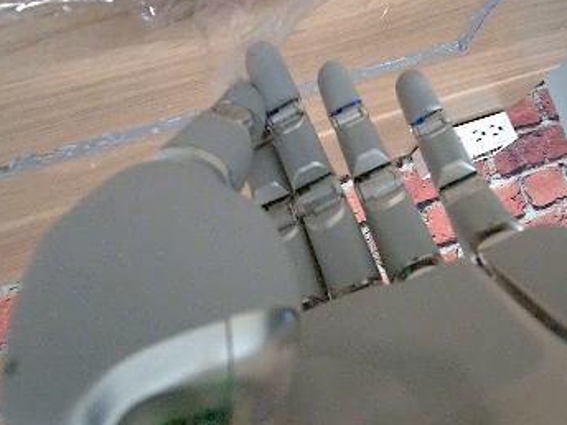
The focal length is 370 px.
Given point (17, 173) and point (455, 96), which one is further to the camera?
point (455, 96)

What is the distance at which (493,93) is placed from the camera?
18.17 inches

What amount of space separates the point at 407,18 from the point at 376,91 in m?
0.092

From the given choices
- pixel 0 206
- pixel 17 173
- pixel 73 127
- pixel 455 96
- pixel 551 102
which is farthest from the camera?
pixel 551 102

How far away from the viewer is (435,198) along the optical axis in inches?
22.75

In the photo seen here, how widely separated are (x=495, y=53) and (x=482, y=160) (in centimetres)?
27.6

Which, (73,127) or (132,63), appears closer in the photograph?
(132,63)

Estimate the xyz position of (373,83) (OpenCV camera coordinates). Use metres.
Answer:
(0.085, -0.111, 0.334)

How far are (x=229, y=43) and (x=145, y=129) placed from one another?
0.098 m

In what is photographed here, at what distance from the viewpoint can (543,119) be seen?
62.8 centimetres

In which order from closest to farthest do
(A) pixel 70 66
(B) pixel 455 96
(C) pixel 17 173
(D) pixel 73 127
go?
(A) pixel 70 66 < (D) pixel 73 127 < (C) pixel 17 173 < (B) pixel 455 96

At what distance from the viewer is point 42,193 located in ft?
1.080

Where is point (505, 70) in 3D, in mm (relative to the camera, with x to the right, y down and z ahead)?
(260, -153, 402)

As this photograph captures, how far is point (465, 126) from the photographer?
1.707 feet

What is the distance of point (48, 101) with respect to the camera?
0.232 m

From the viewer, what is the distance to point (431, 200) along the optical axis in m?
0.577

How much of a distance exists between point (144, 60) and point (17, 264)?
1.162 ft

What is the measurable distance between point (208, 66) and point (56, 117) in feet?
0.326

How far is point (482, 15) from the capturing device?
28.6cm

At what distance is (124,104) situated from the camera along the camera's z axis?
256 mm

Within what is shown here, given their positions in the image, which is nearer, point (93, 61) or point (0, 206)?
point (93, 61)

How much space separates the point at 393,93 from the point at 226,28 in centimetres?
20.8

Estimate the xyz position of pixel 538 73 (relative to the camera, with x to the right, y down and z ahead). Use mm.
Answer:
(333, -167, 444)
